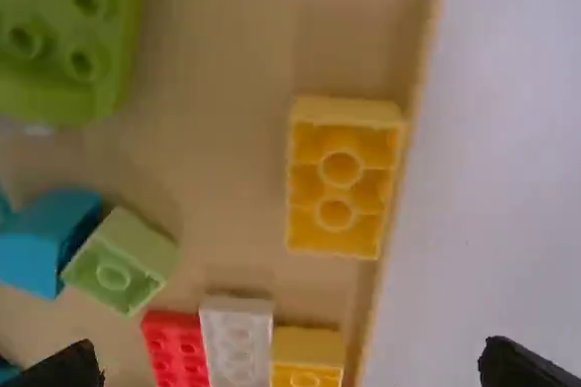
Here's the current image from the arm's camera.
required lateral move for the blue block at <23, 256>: Left
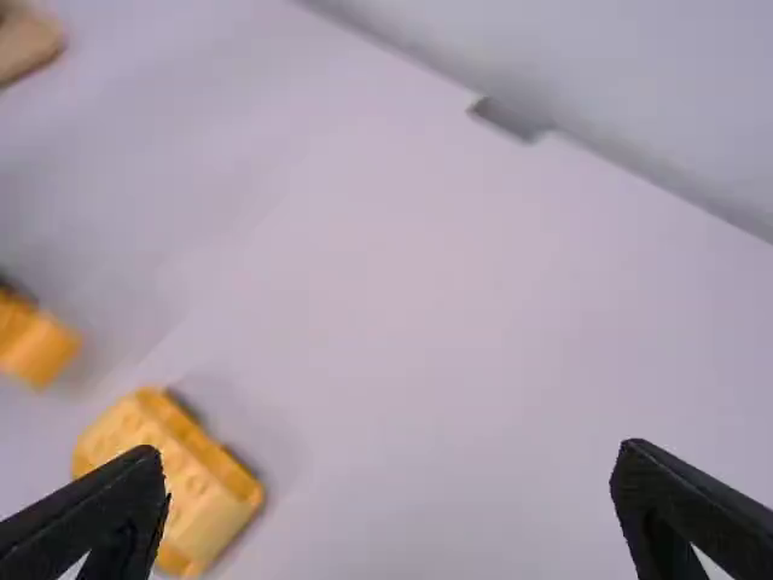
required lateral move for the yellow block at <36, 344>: Left
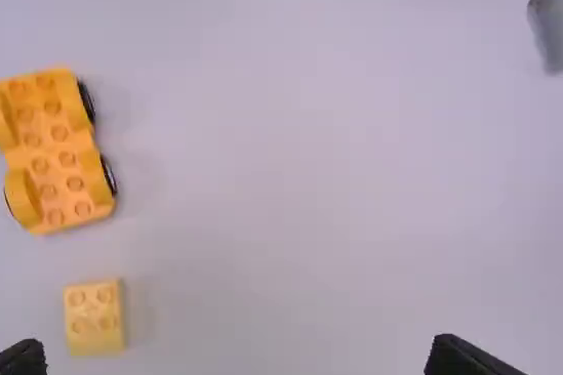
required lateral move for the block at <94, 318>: Left
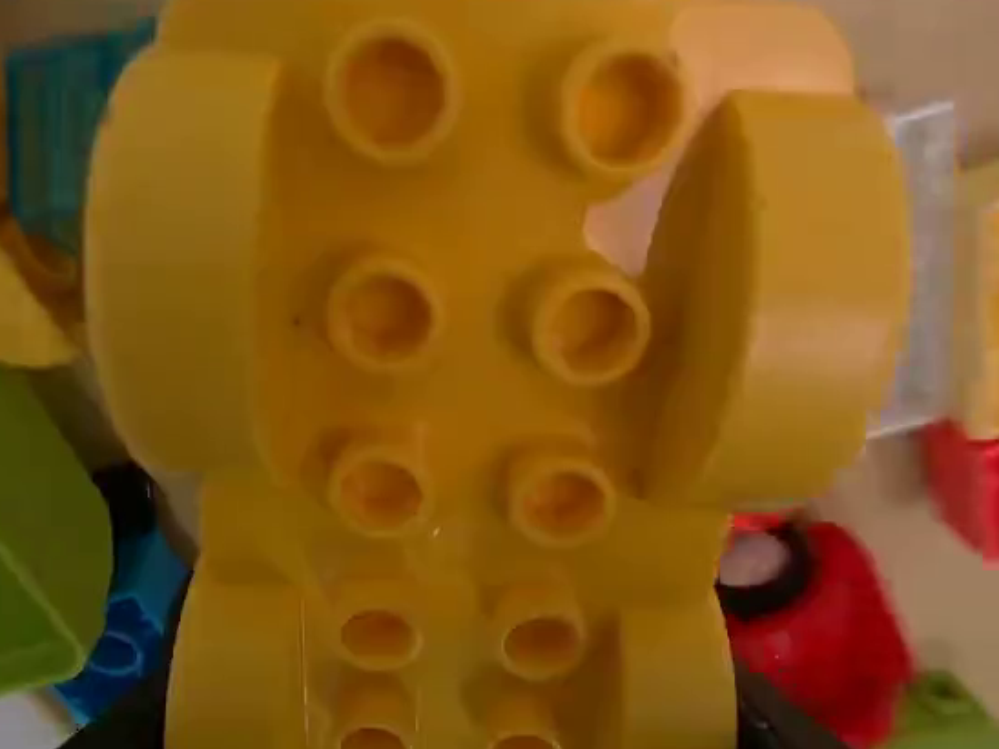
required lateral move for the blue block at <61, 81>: Left
